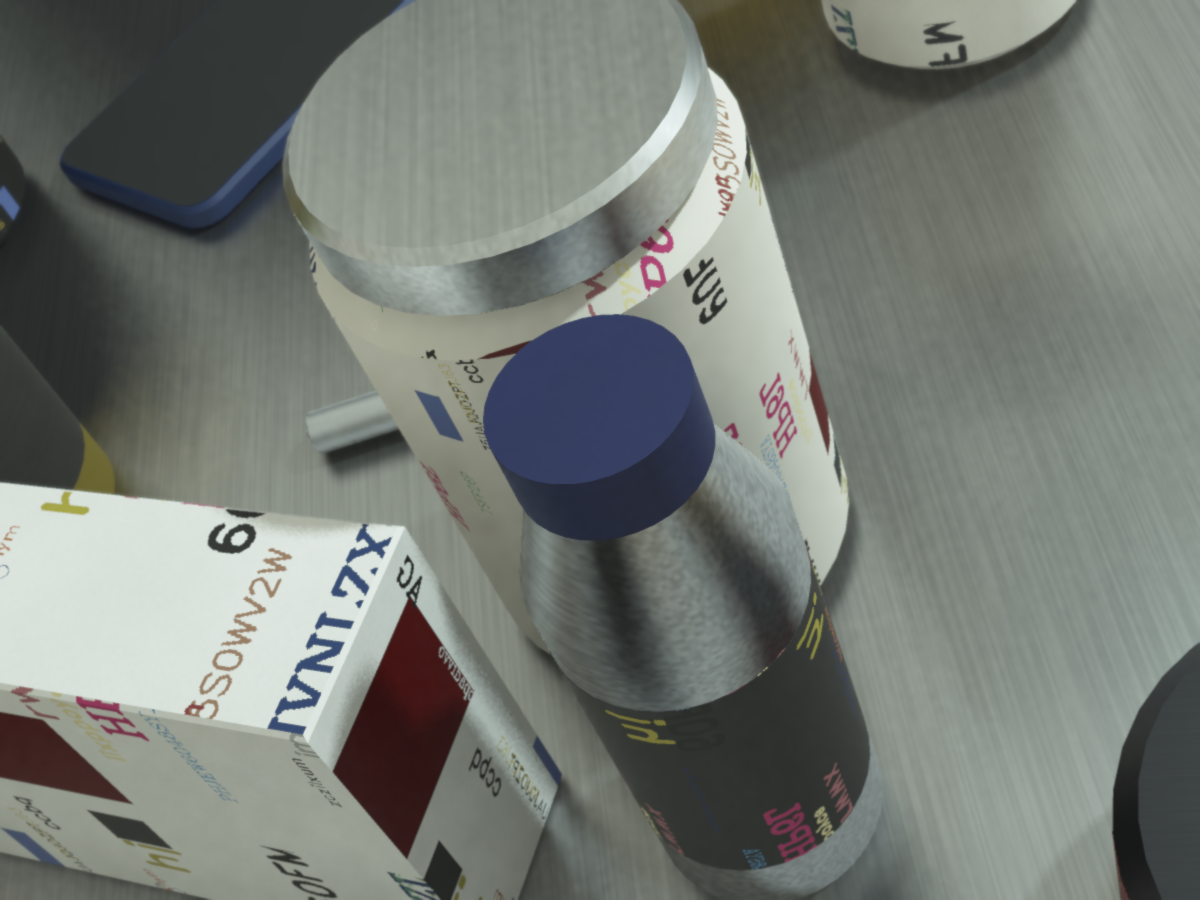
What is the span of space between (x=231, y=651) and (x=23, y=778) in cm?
7.4

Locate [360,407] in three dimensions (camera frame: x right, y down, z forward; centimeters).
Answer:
(-5.7, -1.0, 40.0)

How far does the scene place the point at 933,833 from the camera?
0.305 m

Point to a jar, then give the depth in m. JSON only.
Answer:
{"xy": [545, 221], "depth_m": 0.249}

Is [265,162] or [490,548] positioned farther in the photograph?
[265,162]

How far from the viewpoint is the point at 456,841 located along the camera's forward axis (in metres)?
0.295

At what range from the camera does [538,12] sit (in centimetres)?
28.1

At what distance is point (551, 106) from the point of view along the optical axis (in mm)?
265

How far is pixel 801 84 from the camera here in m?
0.443

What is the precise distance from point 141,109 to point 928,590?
0.978ft

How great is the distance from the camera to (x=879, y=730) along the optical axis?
12.61 inches

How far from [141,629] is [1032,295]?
20.9cm

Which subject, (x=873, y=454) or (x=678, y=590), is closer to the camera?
(x=678, y=590)

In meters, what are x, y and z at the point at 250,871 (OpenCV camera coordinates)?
(-0.065, 0.078, 0.314)

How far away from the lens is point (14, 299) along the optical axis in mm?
483

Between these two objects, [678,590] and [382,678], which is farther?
[382,678]

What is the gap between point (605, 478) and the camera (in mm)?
221
